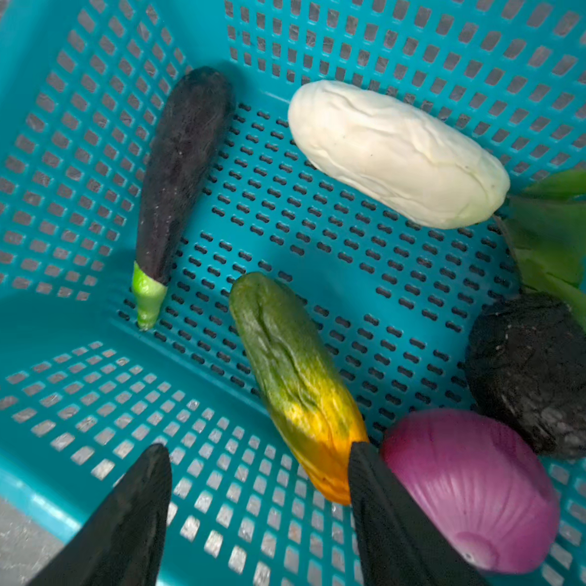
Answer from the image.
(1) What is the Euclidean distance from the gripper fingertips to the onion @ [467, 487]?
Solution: 107 mm.
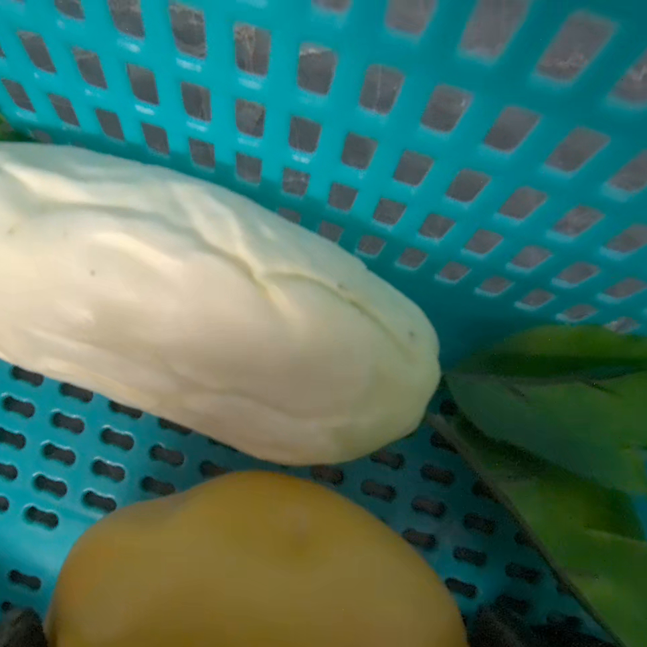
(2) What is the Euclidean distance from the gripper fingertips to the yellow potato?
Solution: 17 mm.
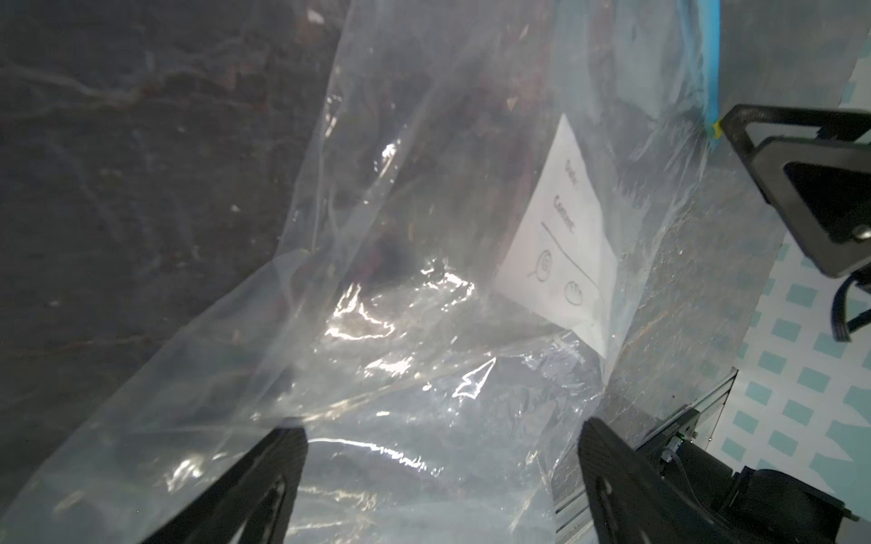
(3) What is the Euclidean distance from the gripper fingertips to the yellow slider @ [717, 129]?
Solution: 299 mm.
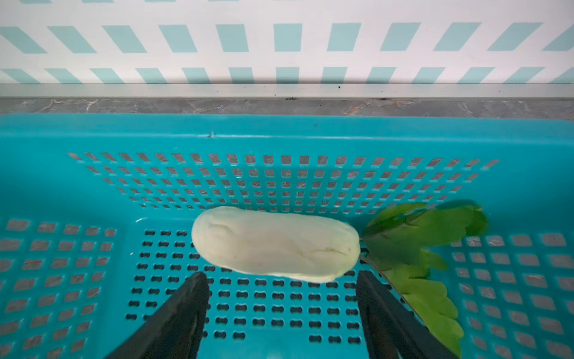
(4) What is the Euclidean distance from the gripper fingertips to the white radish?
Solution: 42 mm.
